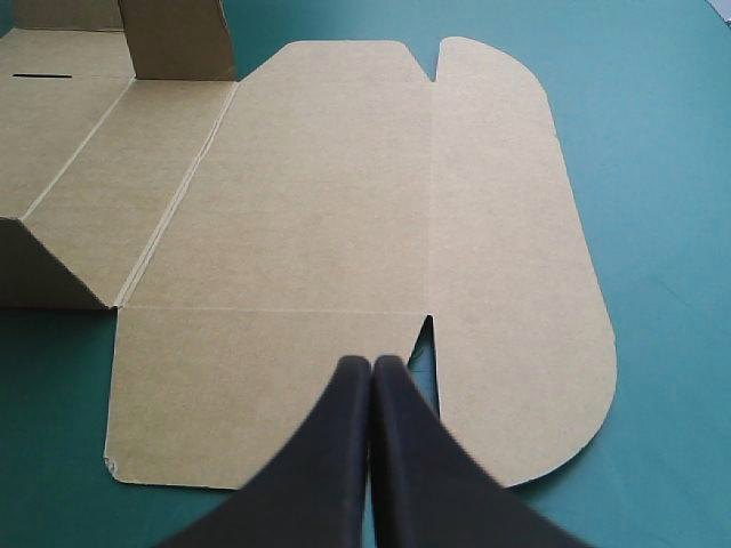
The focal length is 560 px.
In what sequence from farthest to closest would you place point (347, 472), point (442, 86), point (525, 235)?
1. point (442, 86)
2. point (525, 235)
3. point (347, 472)

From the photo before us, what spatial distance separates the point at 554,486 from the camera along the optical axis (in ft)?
0.80

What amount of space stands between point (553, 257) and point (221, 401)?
0.20m

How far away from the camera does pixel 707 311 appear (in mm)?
311

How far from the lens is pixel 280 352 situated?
11.03 inches

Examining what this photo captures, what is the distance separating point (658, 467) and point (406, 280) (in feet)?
0.48

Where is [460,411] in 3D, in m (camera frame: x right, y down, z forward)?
(0.044, 0.075, 0.258)

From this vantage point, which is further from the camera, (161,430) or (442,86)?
(442,86)

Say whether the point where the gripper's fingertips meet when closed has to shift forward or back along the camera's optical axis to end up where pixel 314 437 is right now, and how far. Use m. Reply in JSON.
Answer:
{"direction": "back", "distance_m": 0.037}

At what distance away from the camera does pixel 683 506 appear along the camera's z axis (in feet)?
0.78

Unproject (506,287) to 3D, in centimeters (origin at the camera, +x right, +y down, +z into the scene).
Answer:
(7.9, 2.2, 31.1)

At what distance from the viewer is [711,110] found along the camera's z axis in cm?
45.8

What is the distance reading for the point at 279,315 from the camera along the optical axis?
0.974 ft

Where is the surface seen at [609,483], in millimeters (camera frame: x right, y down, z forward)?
(106, 102, 246)

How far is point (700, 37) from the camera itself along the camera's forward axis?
548 mm

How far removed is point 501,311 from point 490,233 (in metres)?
0.06

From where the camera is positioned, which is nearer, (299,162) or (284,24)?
(299,162)

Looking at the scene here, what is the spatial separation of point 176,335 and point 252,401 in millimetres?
59

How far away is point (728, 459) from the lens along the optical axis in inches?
9.90

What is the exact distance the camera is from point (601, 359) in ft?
0.92

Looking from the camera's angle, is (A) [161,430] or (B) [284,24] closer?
(A) [161,430]

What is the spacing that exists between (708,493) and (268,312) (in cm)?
21.6

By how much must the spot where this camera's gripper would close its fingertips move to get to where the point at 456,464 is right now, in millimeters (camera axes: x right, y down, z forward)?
(12, -2, -43)

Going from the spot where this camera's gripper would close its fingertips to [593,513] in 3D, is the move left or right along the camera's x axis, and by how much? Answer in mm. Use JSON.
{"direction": "right", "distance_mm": 94}

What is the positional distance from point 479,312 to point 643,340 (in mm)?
87

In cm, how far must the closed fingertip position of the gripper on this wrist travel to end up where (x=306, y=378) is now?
15.3

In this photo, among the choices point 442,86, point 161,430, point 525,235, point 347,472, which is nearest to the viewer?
point 347,472
